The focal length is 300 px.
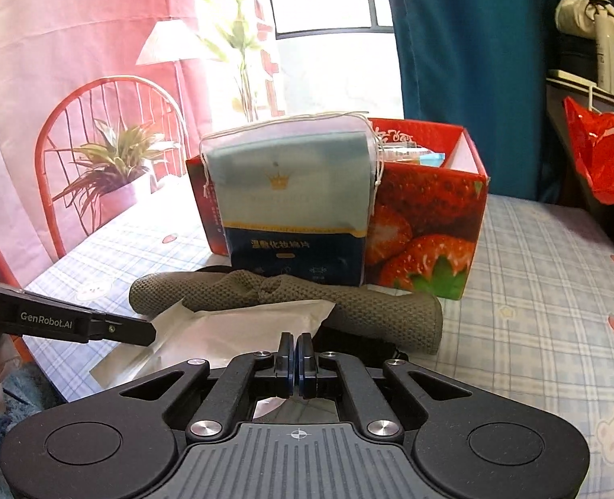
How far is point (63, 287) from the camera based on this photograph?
13.94 inches

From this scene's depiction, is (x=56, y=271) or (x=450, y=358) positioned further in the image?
(x=56, y=271)

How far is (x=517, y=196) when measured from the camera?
48.0 cm

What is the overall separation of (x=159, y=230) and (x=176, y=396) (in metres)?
0.46

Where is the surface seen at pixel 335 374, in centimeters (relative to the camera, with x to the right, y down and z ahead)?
(0.9, 3.9, 8.9)

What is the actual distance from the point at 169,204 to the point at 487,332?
57.3 centimetres

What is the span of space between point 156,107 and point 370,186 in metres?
0.63

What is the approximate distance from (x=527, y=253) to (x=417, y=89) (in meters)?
0.34

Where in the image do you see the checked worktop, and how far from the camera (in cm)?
(552,302), 24.3 cm

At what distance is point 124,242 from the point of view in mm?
445

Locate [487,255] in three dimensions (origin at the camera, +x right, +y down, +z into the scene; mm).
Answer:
(223, 4, 324)

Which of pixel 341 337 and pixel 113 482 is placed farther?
pixel 341 337

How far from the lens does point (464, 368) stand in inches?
8.10

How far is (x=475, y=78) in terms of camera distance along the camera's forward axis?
40.3 centimetres

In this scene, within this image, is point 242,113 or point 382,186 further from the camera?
point 242,113

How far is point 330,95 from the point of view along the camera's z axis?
75.80 inches

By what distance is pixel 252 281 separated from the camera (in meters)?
0.26

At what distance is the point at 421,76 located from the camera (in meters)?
0.45
